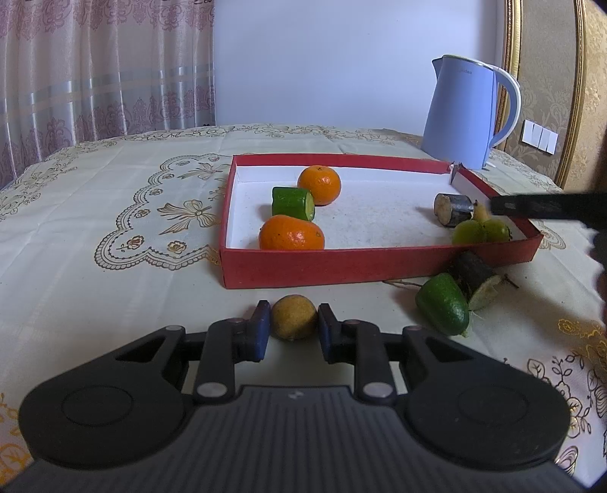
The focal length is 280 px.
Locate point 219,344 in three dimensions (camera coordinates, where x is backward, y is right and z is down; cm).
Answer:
(-8.3, -2.4, 3.3)

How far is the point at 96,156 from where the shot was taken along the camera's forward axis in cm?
43.1

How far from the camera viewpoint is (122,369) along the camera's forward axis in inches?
2.39

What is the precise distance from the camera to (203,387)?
6.1cm

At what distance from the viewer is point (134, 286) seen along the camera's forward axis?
18.0 cm

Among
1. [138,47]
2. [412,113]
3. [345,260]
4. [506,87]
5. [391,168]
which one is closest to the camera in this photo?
[345,260]

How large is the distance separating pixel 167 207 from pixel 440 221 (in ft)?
0.964

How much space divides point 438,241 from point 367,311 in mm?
128

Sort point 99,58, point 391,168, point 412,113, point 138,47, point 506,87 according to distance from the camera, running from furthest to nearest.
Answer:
point 412,113
point 138,47
point 99,58
point 506,87
point 391,168

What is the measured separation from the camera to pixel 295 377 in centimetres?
13.4

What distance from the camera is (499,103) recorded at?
727 mm

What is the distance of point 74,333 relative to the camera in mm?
136

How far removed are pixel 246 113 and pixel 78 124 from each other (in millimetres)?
757

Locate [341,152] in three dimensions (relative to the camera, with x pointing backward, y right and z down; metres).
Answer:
(-0.460, 0.077, -0.150)

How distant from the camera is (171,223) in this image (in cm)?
25.1

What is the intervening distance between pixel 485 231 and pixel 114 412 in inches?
10.92

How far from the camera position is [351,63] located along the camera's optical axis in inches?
37.76

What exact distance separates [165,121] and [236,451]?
4.104ft

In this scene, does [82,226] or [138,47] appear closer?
[82,226]

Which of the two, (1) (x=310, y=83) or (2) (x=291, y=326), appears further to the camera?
(1) (x=310, y=83)

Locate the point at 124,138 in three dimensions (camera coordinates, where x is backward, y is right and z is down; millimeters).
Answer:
(-538, -398, -238)

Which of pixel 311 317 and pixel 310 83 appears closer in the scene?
pixel 311 317

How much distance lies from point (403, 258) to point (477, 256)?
64 millimetres
